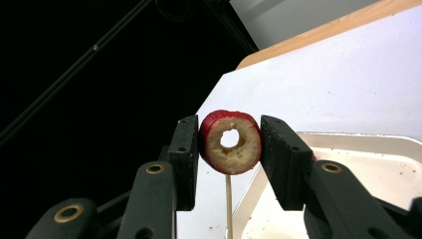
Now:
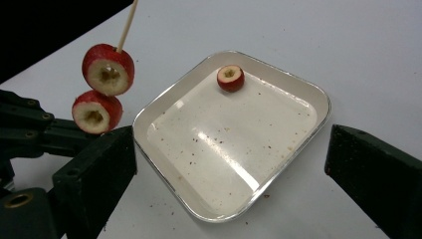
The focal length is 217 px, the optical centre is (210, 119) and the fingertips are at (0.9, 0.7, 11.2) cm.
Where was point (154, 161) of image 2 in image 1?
out of view
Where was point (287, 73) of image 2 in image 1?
[357, 134]
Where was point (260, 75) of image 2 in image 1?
[329, 145]
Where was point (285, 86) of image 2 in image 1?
[363, 147]
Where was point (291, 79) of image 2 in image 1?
[365, 138]
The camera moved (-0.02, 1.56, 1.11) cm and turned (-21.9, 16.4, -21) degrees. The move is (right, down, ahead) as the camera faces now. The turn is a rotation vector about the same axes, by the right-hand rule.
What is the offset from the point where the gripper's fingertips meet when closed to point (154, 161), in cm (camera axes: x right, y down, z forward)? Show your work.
In image 1: out of view, so can't triangulate
Estimated depth ≈ 19.7 cm
Right of the camera = (x − centre x) × depth / focal length = (154 − 210) × 19.7 / 217 = -5.1 cm
Down from the camera = (y − centre y) × depth / focal length = (161 − 119) × 19.7 / 217 = 3.8 cm
From the fingertips = (right, down, depth) − fingertips = (-5.1, 3.8, 19.7) − (0.9, 0.7, 11.2) = (-6.0, 3.1, 8.5) cm
Between the fingers? no
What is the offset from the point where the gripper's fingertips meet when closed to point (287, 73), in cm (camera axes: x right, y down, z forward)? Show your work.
In image 1: (357, 134)
Lens distortion: small
With the camera's turn undone = (357, 134) rotated by (21.9, -16.4, 21) degrees = (282, 90)
Disparity in y = 90 − 73 = 17 px
Pixels from centre = 90 − 119 = -29 px
Depth = (focal length × move down − pixels from centre × move ahead) / disparity = (217 × 1.56 − (-29) × 1.11) / 17 = (338.52 − (-32.19)) / 17 = 370.71 / 17 = 21.8 cm
Right of the camera = (x − centre x) × depth / focal length = (287 − 210) × 21.8 / 217 = 7.7 cm
Down from the camera = (y − centre y) × depth / focal length = (73 − 119) × 21.8 / 217 = -4.6 cm
From the fingertips = (right, down, depth) − fingertips = (7.7, -4.6, 21.8) − (0.9, 0.7, 11.2) = (6.8, -5.3, 10.6) cm
Between the fingers? no
